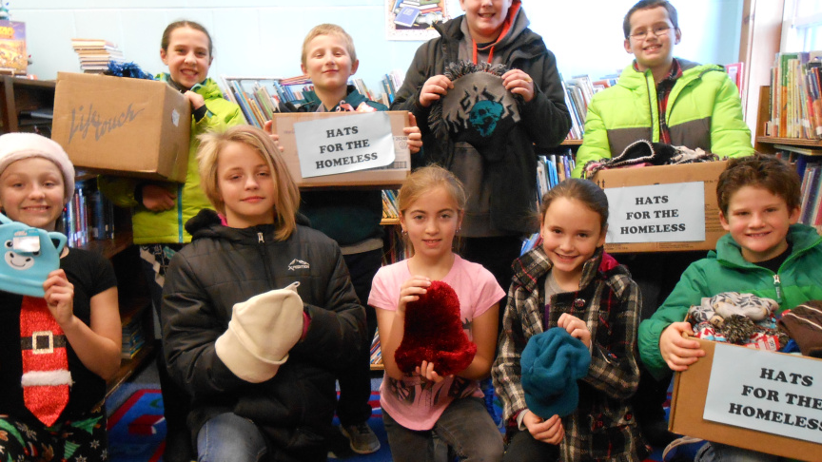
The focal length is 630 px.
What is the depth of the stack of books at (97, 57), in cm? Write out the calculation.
Endpoints: (73, 49), (122, 51)
True size: about 20.2 cm
Apparent size = sqrt((122 - 73)^2 + (51 - 49)^2) = 49 px
Depth = focal length * true size / apparent size = 630 * 20.2 / 49 = 259.7 cm
